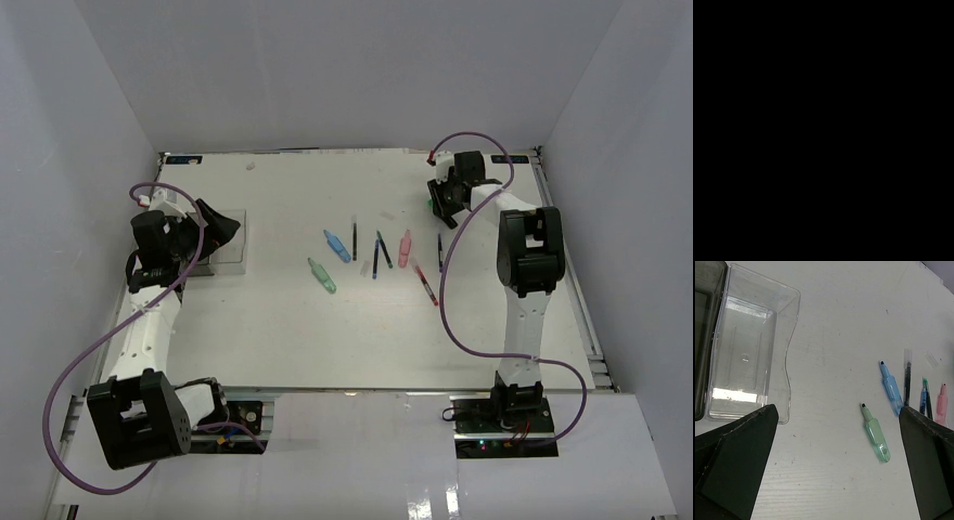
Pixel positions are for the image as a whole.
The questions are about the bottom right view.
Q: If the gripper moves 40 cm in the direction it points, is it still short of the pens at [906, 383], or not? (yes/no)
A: No
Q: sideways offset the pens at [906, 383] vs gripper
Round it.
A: 13 cm to the right
